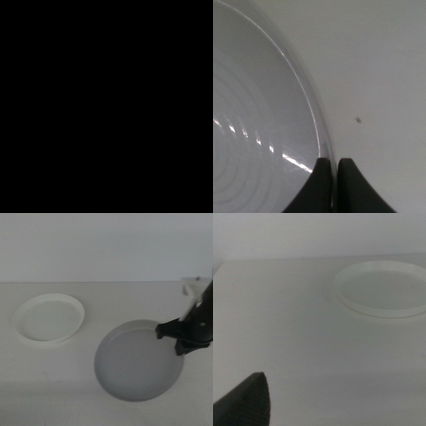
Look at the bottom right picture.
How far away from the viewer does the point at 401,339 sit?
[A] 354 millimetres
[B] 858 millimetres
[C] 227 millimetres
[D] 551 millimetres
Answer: [A] 354 millimetres
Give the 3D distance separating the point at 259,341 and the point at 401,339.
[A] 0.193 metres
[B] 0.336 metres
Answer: [A] 0.193 metres
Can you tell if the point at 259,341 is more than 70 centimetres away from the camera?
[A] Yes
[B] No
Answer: [B] No
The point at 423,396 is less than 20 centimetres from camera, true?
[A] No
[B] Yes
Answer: [A] No
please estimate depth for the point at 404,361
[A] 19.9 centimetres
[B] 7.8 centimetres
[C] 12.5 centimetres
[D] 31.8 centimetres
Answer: [D] 31.8 centimetres
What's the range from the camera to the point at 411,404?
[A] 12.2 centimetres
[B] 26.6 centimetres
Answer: [B] 26.6 centimetres
